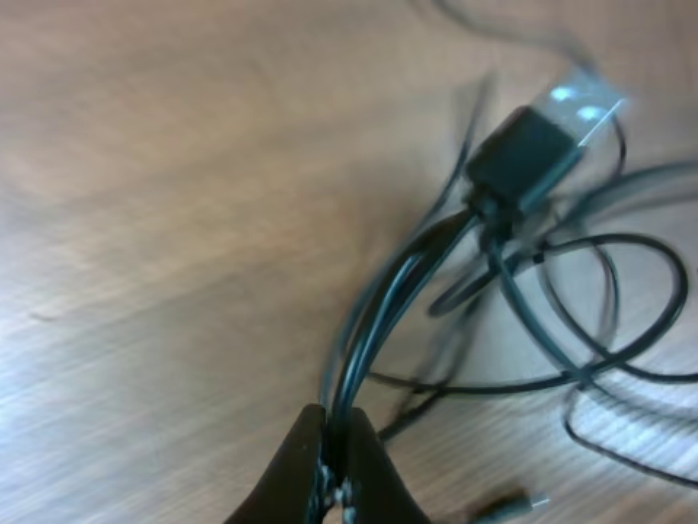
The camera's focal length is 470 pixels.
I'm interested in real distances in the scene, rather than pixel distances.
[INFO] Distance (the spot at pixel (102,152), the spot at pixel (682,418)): 39 cm.
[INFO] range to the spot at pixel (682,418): 32 cm.
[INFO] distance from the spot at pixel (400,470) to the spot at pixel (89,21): 28 cm.
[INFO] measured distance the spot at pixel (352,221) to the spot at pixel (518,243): 11 cm.
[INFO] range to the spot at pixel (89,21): 23 cm.
